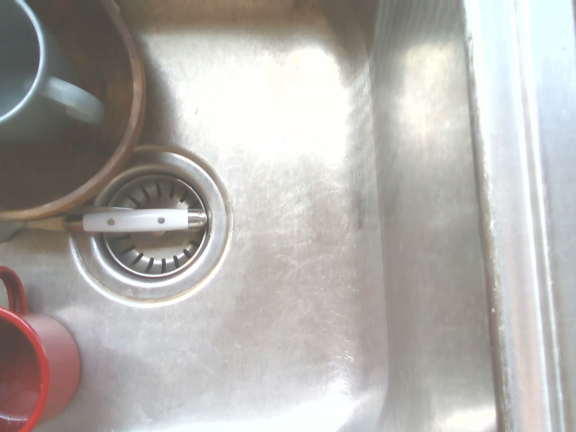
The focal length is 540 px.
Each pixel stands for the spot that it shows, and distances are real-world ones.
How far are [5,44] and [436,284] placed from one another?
0.33 m

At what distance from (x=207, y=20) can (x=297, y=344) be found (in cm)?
25.2

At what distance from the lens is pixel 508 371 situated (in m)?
0.20

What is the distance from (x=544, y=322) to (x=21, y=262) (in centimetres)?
36.3

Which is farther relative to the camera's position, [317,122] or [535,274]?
[317,122]

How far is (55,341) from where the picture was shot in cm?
38.2

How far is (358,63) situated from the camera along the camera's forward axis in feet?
1.34

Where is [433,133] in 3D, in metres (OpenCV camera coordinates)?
(0.071, -0.041, 0.268)

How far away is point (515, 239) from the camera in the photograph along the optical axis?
0.652ft

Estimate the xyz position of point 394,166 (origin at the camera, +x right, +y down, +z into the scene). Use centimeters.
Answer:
(6.9, -3.3, 35.1)

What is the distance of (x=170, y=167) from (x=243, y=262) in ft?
0.30

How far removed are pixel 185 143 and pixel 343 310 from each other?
172 millimetres

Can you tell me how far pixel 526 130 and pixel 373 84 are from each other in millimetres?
207

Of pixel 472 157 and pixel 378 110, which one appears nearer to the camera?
pixel 472 157

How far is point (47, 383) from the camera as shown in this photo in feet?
1.18

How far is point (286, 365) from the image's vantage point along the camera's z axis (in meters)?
0.40

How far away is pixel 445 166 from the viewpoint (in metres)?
0.25

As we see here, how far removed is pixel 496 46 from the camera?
0.21m

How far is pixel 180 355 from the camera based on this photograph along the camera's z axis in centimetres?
40.0

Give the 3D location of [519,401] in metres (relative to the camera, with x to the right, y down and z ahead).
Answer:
(0.082, 0.065, 0.195)
